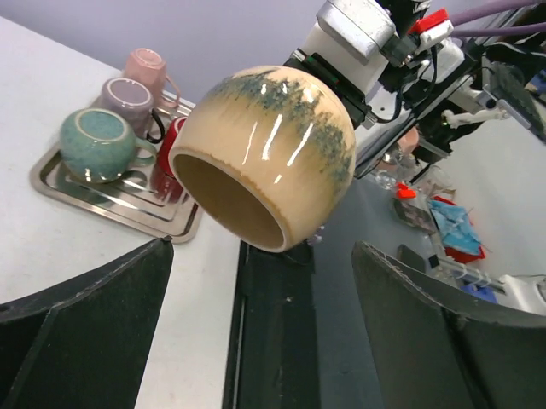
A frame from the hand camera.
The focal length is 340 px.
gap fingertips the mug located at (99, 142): 427mm.
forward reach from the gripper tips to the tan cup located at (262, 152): 53mm.
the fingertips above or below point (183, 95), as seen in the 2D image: Below.
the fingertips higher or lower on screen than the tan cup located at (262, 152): Lower.
